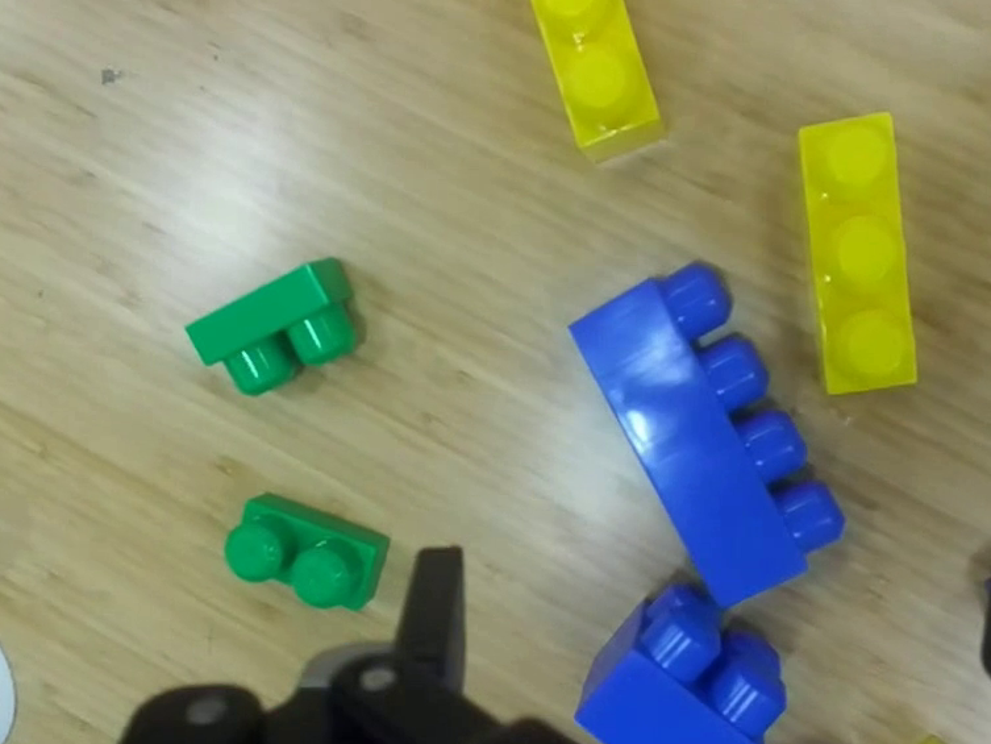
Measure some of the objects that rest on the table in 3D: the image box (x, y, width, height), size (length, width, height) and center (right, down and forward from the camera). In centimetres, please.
- yellow toy brick: [799, 113, 118, 282]; [8.9, 3.1, 5.8]; [12.9, -4.1, 34.8] cm
- green toy brick: [187, 258, 171, 137]; [6.8, 3.8, 2.9]; [-8.6, -1.7, 41.8] cm

